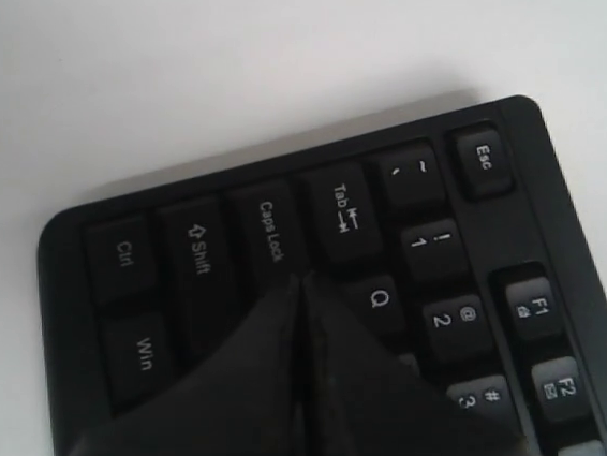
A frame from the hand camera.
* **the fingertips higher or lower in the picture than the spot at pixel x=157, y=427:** higher
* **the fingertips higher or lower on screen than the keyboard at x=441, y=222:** lower
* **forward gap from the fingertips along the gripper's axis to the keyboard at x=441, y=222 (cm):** 2.2
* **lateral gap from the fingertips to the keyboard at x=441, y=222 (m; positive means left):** -0.036
